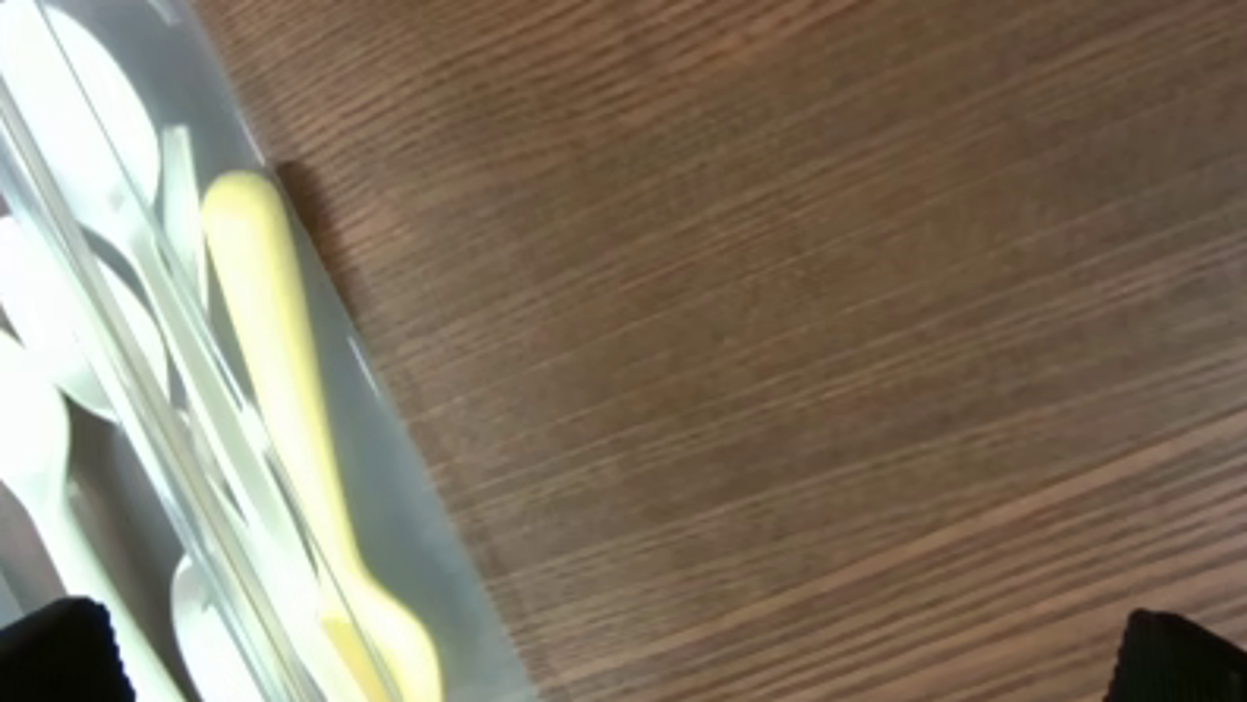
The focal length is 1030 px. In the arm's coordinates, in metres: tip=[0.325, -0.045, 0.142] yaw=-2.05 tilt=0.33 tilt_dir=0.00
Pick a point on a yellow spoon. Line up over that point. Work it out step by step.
Yellow spoon: pixel (250, 240)
Going straight down, the gripper lands at: (717, 341)
Error right in the image ≈ -0.112 m
Error up in the image ≈ 0.023 m
Image right, in the arm's axes = (cos(yaw), sin(yaw)) = (cos(-2.05), sin(-2.05)) = (-0.461, -0.887)
Image up, in the arm's axes = (-sin(yaw), cos(yaw)) = (0.887, -0.461)
Move = error right × image right + error up × image up = -0.112 × (-0.461, -0.887) + 0.023 × (0.887, -0.461) = (0.072, 0.089) m
Target = tip + move = (0.325, -0.045) + (0.072, 0.089) = (0.397, 0.044) m
Distance to move = √(0.072² + 0.089²) = 0.114 m
Lined up before moving (within 0.02 m)? 0.114 ≥ 0.02, so no
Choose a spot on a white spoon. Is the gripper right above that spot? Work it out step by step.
White spoon: pixel (11, 407)
Going straight down, the gripper lands at: (717, 341)
Error right in the image ≈ -0.183 m
Error up in the image ≈ -0.023 m
Image right, in the arm's axes = (cos(yaw), sin(yaw)) = (cos(-2.05), sin(-2.05)) = (-0.461, -0.887)
Image up, in the arm's axes = (-sin(yaw), cos(yaw)) = (0.887, -0.461)
Move = error right × image right + error up × image up = -0.183 × (-0.461, -0.887) + (-0.023) × (0.887, -0.461) = (0.064, 0.173) m
Target = tip + move = (0.325, -0.045) + (0.064, 0.173) = (0.389, 0.128) m
Distance to move = √(0.064² + 0.173²) = 0.184 m
Lined up (within 0.02 m)? 0.184 ≥ 0.02, so no
